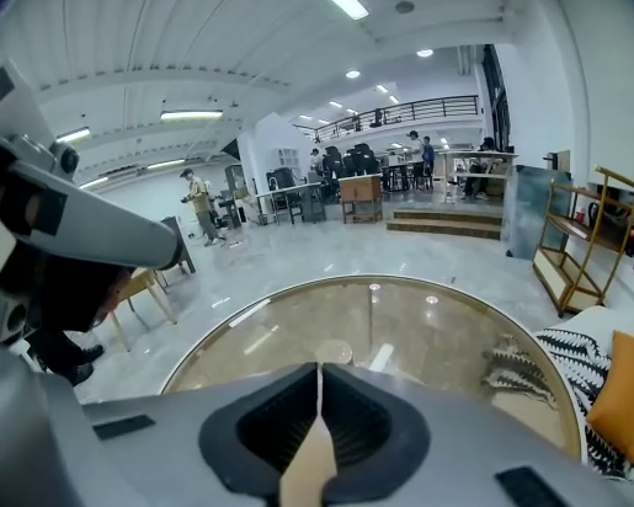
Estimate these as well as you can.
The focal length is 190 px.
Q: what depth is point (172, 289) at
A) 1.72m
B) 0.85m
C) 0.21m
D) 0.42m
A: A) 1.72m
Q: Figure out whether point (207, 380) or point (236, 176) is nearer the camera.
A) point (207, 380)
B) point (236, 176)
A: A) point (207, 380)
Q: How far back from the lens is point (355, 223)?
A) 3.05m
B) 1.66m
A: A) 3.05m
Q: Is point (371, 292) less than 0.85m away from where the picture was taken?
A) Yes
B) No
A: A) Yes
